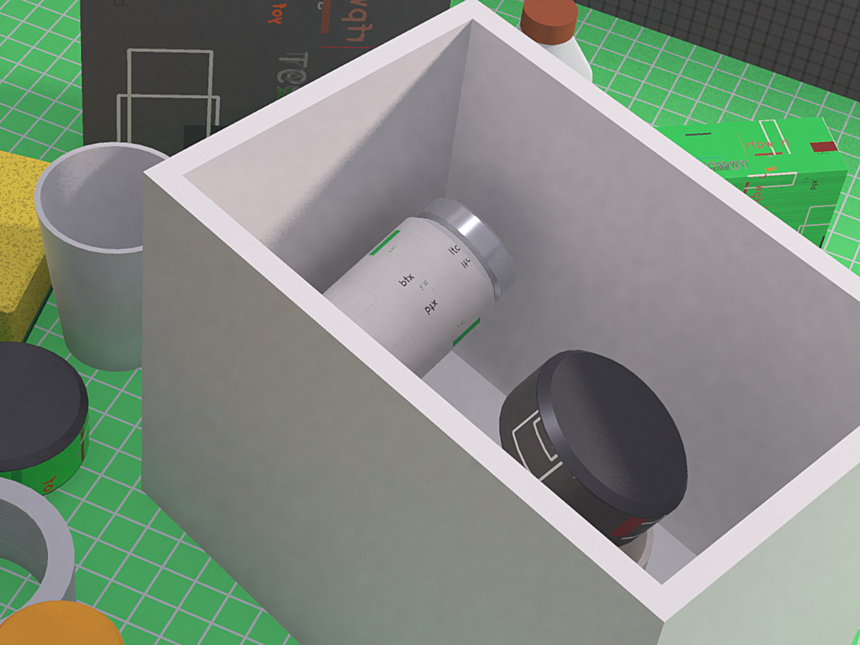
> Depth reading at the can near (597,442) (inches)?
34.3
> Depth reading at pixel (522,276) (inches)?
40.7
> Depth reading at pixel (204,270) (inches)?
34.4
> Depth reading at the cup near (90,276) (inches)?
40.1
